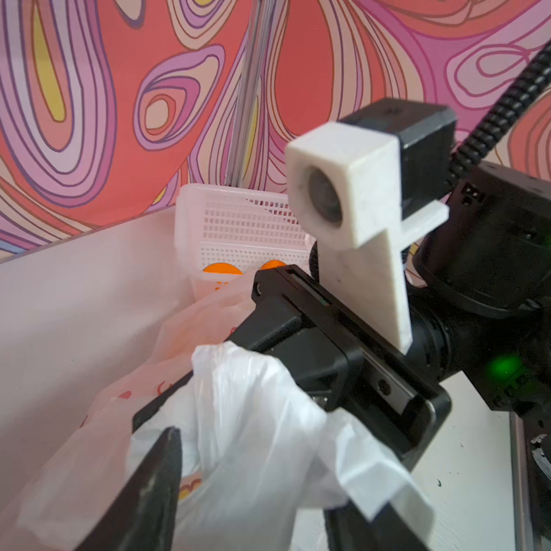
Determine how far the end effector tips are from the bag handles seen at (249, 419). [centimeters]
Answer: 1
